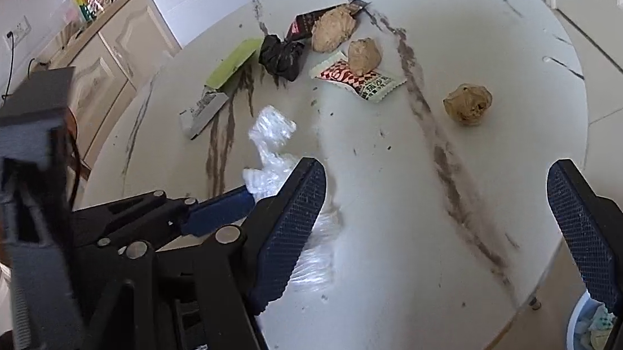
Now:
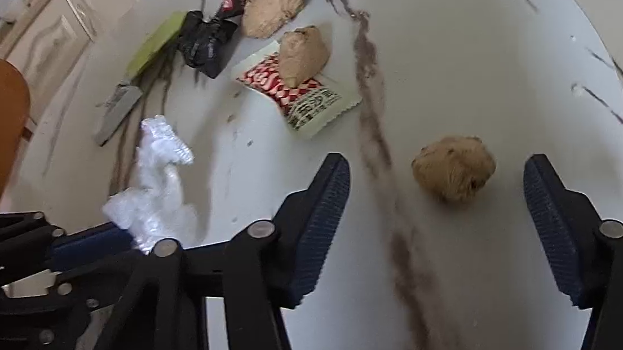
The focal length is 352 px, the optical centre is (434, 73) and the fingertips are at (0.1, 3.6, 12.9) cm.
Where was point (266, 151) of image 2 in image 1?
[345, 116]
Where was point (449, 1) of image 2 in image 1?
[460, 16]
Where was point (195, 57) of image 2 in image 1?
[278, 65]
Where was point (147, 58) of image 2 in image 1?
[232, 72]
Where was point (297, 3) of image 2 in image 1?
[352, 25]
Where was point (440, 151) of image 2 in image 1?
[459, 90]
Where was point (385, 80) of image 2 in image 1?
[422, 67]
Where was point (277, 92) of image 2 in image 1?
[349, 80]
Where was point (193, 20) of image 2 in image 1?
[272, 40]
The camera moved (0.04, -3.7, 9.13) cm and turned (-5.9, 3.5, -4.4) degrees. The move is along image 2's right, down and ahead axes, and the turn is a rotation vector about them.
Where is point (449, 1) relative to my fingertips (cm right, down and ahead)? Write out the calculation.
In image 1: (460, 16)
Lens distortion: small
With the camera's turn undone = (460, 16) rotated by (5.9, -3.5, 4.4) degrees = (445, -20)
Disparity in y = -20 − 1 = -21 px
Pixels from centre = -20 − 73 = -93 px
Depth = (focal length × move down − pixels from centre × move ahead) ÷ disparity = (352 × (-3.7) − (-93) × 9.13) ÷ (-21) = (-1302.4 − (-849.09)) ÷ (-21) = -453.31 ÷ (-21) = 21.6 cm
Right of the camera = (x − centre x) × depth ÷ focal length = (449 − 434) × 21.6 ÷ 352 = 0.9 cm
Down from the camera = (y − centre y) × depth ÷ focal length = (1 − 73) × 21.6 ÷ 352 = -4.4 cm
Offset = (right, down, depth) − fingertips = (0.9, -4.4, 21.6) − (0.1, 3.6, 12.9) = (0.8, -8.0, 8.7) cm
Between the fingers? no
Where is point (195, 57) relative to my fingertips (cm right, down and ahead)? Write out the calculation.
In image 1: (278, 65)
Lens distortion: too large to triangulate
Depth by eye ≈ 18.9 cm
Right of the camera ≈ -15.5 cm
Down from the camera ≈ -1.0 cm
Offset = (right, down, depth) − fingertips = (-15.5, -1.0, 18.9) − (0.1, 3.6, 12.9) = (-15.6, -4.6, 6.0) cm
Between the fingers? no
